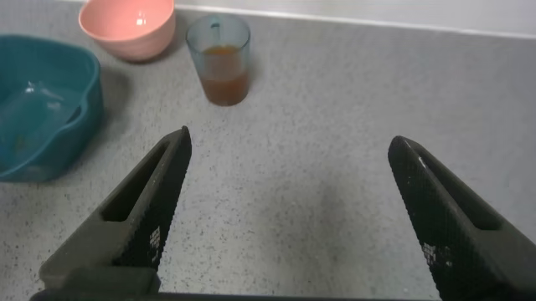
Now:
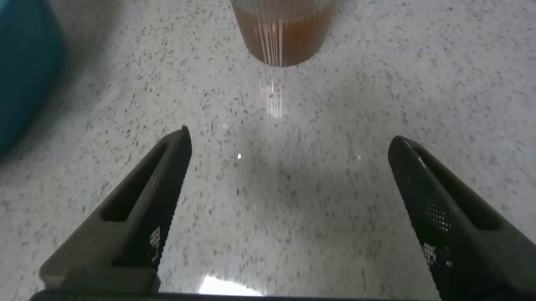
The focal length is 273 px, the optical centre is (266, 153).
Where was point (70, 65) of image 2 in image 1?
[104, 118]
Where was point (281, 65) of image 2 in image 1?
[227, 105]
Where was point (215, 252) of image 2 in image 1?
[200, 200]
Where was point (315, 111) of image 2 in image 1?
[247, 125]
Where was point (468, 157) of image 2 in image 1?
[327, 137]
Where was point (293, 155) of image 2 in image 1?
[238, 147]
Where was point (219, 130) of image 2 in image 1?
[196, 140]
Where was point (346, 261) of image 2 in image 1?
[272, 193]
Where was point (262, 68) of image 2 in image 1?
[217, 108]
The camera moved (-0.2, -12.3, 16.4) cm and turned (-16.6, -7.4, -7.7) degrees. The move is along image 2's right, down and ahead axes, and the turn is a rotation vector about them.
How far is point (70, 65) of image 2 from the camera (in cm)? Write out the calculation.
In image 1: (104, 118)
Lens distortion: small
Corrected for the turn = (104, 118) rotated by (16.6, 7.4, 7.7) degrees = (148, 17)
Shift in x = 148 − 70 = 78 px
Pixels from centre = 148 − 266 = -118 px
Depth = (focal length × move right − pixels from centre × move ahead) / shift = (273 × (-0.2) − (-118) × 16.4) / 78 = (-54.6 − (-1935.2)) / 78 = 1880.6 / 78 = 24.1 cm
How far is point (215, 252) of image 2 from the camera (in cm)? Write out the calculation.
In image 1: (200, 200)
Lens distortion: small
Corrected for the turn = (200, 200) rotated by (16.6, 7.4, 7.7) degrees = (236, 114)
Shift in y = 114 − 252 = -138 px
Pixels from centre = 114 − 153 = -39 px
Depth = (focal length × move down − pixels from centre × move ahead) / shift = (273 × (-12.3) − (-39) × 16.4) / (-138) = (-3357.9 − (-639.6)) / (-138) = -2718.3 / (-138) = 19.7 cm
